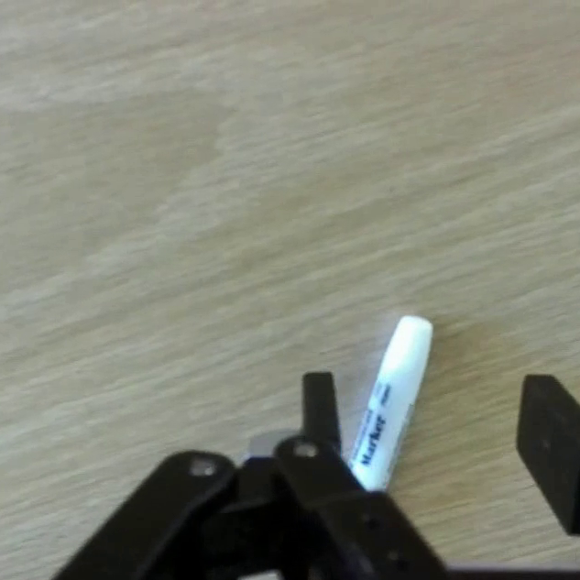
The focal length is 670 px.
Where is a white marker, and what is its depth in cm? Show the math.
Pixel: (404, 360)
Edges: (370, 395), (412, 409)
Size in the image = sqrt((412 - 370)**2 + (409 - 395)**2) = 44 px
True size ~ 1.2 cm
Depth = focal length * true size / size in the image = 670 * 1.2 / 44 = 18.3 cm
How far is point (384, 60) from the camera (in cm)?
16.4
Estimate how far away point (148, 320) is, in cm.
17.5
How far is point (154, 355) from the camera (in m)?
0.178
